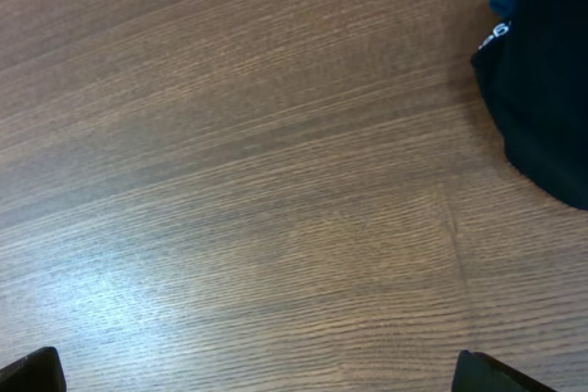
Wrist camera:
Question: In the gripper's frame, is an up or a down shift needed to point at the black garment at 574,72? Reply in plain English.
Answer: To aim directly at the black garment at 574,72, the end effector must shift, in its own frame, up.

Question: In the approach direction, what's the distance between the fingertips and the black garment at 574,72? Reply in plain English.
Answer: The approach-axis offset between the TCP and the black garment at 574,72 is 0.14 m.

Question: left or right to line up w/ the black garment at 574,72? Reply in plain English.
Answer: To grasp the black garment at 574,72, the jaws have to slide right.

